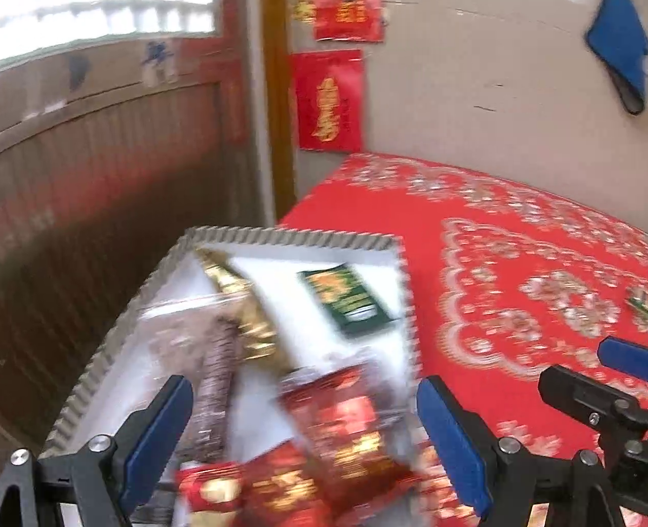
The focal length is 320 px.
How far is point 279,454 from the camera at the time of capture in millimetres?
152

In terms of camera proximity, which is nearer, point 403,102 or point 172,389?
point 172,389

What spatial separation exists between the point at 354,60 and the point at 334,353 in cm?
66.0

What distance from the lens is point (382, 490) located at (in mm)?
121

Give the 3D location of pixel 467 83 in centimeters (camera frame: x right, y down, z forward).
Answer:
(32.3, -40.7, 57.1)

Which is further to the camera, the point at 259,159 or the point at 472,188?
the point at 259,159

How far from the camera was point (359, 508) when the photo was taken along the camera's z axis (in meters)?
0.12

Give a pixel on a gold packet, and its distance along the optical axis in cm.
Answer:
(251, 316), 22.5 cm

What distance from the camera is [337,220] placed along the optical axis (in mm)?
423

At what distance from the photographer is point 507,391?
0.667ft

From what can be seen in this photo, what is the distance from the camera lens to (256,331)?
0.21 m

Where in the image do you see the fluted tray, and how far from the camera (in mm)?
[286,238], 321 mm

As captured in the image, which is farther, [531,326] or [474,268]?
[474,268]

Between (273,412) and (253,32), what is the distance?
28.03 inches

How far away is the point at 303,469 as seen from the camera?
0.464 ft

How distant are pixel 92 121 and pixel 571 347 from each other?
0.61m

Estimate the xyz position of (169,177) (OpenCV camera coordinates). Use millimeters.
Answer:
(-252, -148, 465)

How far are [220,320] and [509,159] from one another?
72.2cm

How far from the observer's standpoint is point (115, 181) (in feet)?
1.18

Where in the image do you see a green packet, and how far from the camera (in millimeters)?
[349, 300], 269 millimeters
